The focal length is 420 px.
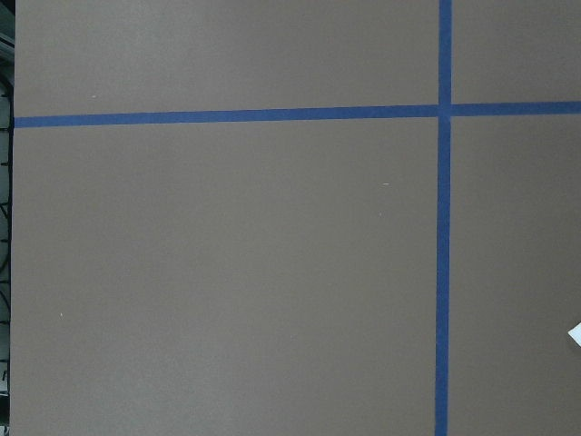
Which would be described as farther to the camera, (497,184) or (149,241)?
(149,241)

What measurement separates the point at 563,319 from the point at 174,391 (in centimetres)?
32.7

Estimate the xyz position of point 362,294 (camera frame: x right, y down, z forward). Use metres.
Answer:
(0.059, 0.062, 0.350)

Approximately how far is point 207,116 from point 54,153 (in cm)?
15.2

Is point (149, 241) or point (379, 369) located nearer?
point (379, 369)

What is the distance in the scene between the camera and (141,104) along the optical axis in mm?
381

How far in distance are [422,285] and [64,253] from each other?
12.69 inches

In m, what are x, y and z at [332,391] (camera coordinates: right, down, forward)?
(0.035, 0.144, 0.354)

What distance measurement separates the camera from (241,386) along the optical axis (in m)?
0.366

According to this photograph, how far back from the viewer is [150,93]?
38.0 cm

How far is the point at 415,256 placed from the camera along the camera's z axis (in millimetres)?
343

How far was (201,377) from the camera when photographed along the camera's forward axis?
0.372m

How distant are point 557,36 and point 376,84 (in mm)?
142

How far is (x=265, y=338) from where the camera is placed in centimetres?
36.3

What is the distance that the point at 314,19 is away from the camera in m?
0.356

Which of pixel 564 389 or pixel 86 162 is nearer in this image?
pixel 564 389

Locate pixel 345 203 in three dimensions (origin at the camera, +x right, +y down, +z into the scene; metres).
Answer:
(0.045, -0.014, 0.352)

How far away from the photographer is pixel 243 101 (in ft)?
1.201

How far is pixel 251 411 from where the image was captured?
0.365 m

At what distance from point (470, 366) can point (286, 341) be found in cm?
15.0

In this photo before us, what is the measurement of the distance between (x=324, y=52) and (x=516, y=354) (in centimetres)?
28.9
